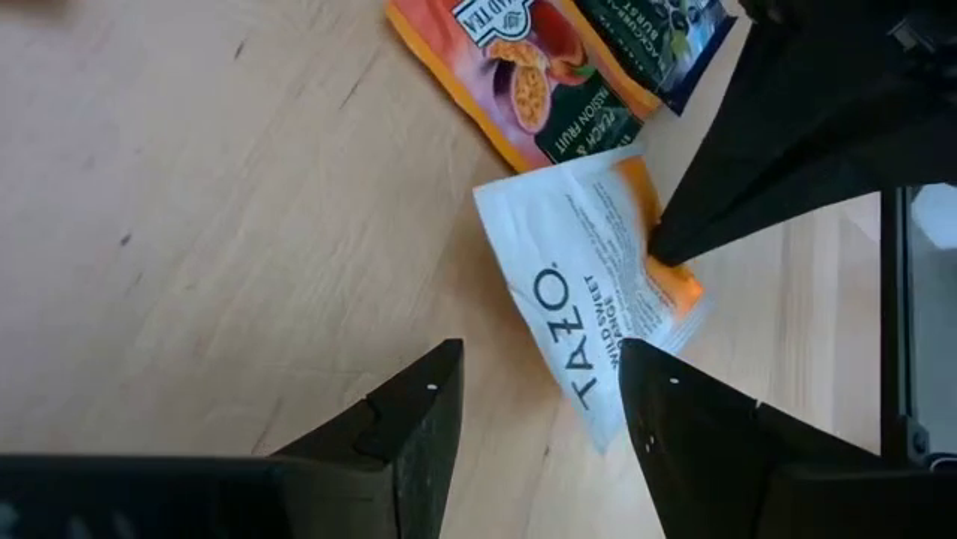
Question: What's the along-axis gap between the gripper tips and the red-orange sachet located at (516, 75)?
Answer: Approx. 0.052m

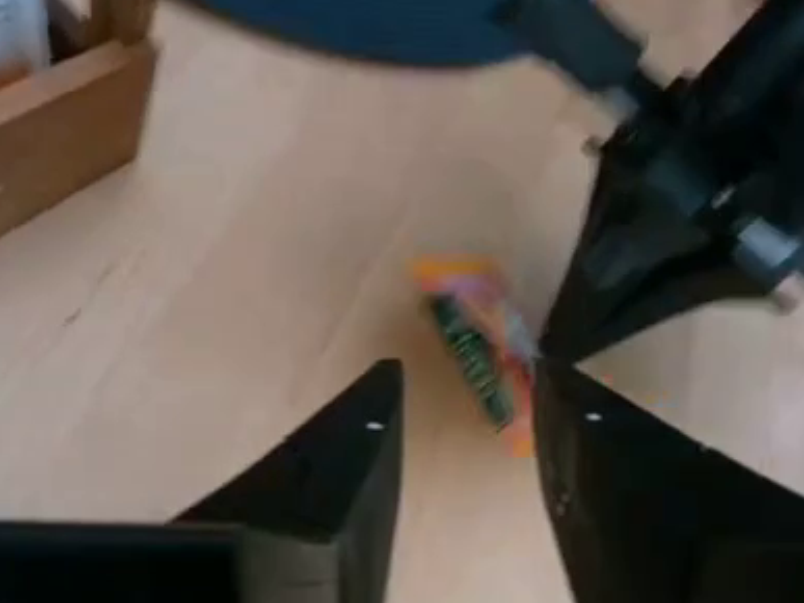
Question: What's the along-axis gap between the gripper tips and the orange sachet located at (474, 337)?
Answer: Approx. 0.119m

